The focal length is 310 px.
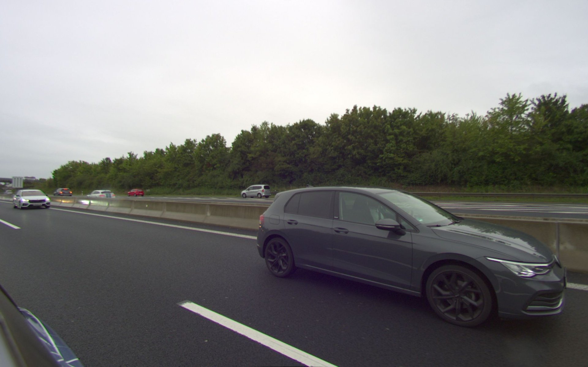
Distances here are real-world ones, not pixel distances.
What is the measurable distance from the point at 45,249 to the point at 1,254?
808 mm

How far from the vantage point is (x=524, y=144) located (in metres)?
32.8

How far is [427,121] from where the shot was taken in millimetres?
42228

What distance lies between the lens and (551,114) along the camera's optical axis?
3511 cm

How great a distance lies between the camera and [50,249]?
300 inches

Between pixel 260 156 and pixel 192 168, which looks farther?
pixel 192 168

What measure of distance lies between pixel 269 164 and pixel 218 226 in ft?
136

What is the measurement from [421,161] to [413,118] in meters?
6.26

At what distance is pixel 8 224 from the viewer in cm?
1331

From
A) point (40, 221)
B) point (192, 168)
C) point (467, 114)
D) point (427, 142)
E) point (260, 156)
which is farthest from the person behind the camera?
point (192, 168)

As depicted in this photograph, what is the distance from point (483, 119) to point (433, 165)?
9707mm

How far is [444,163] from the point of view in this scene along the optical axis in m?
36.4

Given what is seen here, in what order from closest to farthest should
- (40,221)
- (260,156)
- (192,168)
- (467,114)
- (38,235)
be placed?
(38,235) < (40,221) < (467,114) < (260,156) < (192,168)

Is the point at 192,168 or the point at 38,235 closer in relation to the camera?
the point at 38,235

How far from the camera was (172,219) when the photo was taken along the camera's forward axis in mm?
13460

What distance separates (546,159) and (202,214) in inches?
1443

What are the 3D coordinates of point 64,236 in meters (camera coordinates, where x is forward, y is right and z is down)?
(9.79, -7.20, 1.67)

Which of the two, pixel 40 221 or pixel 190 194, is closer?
pixel 40 221

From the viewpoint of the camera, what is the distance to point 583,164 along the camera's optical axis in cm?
3017

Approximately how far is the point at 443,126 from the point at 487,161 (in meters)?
8.90

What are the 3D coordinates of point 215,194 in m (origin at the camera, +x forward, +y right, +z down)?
(56.74, -13.77, 2.16)

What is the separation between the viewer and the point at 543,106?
35026mm

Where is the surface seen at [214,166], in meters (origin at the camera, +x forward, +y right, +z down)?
(62.74, -15.46, -3.19)
